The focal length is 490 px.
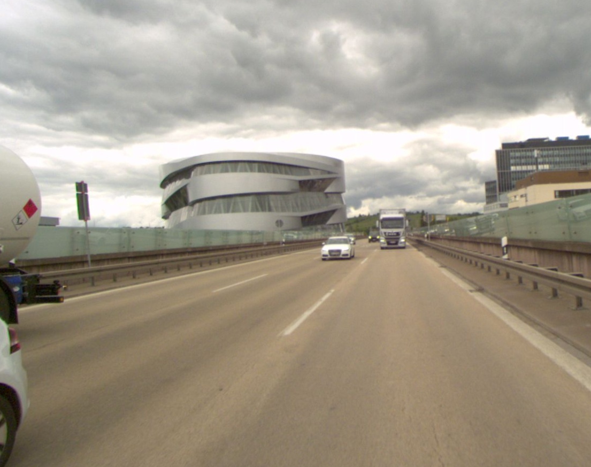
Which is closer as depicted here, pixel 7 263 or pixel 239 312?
pixel 7 263

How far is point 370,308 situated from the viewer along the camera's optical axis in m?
10.6

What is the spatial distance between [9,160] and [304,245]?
143 ft

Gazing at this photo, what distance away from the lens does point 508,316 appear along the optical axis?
8.63 m

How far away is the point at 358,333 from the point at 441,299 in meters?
3.99

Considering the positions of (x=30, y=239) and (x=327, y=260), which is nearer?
(x=30, y=239)

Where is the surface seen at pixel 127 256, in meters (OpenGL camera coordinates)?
(-6.49, -0.95, -21.76)

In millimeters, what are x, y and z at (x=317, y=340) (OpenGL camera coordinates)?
(431, -1697, -7817)

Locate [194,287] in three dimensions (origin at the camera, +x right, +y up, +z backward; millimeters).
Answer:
(-3162, -1842, -17604)

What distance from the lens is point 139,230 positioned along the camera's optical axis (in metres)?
22.7

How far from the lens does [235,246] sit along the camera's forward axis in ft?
114

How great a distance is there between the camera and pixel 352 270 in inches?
830

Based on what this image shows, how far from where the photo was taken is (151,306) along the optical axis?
528 inches

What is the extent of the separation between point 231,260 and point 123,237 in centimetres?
1200

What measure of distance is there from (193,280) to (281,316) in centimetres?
1067

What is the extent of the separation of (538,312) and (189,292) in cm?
1079

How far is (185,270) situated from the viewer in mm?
25271

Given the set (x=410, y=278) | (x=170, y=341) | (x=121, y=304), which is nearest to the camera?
(x=170, y=341)

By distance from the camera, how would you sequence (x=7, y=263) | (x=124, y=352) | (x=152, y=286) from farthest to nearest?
(x=152, y=286)
(x=7, y=263)
(x=124, y=352)

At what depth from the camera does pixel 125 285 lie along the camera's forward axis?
1881 cm

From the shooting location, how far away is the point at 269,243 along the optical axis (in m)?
43.6

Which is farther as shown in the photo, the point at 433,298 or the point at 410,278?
the point at 410,278

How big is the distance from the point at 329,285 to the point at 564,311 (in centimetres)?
842
